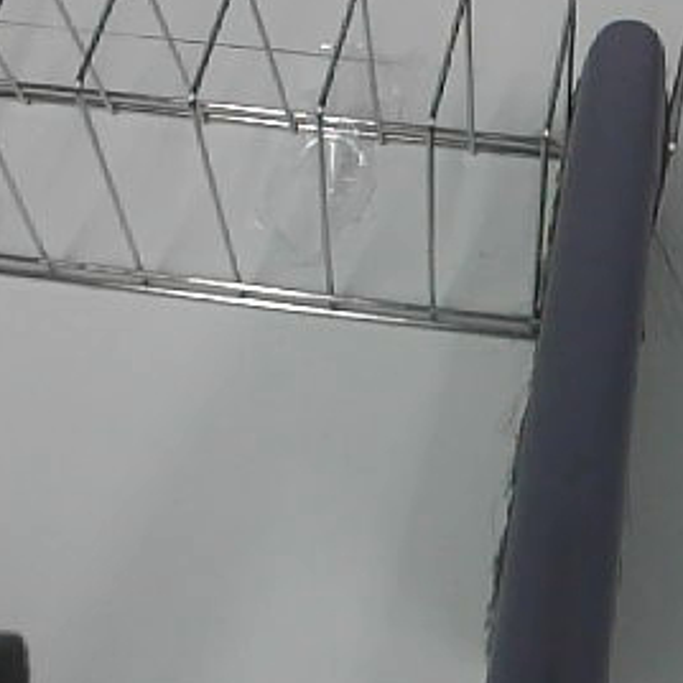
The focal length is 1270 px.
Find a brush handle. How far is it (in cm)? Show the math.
Position in the image: (561, 533)
Opposite edges: (505, 529), (619, 541)
Size in the image = sqrt((619 - 505)^2 + (541 - 529)^2) = 115 px
Physical size ≈ 3.0 cm
Distance from the camera = focal length * physical size / size in the image = 1270 * 3.0 / 115 = 33.1 cm
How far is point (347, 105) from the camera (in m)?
0.523
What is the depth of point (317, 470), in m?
0.449
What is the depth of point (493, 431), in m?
0.456
